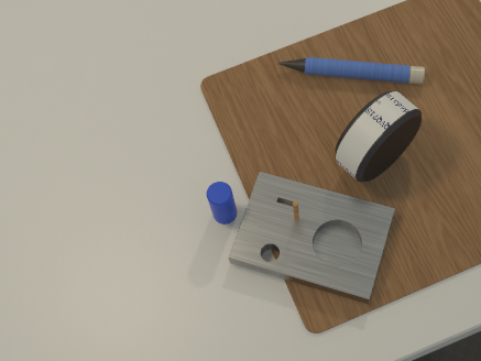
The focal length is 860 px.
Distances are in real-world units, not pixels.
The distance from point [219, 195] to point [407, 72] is 8.9 inches.
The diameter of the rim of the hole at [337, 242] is 1.7 inches.
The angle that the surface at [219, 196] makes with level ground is 1°.
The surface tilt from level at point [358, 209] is 0°.
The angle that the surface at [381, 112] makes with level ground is 3°.
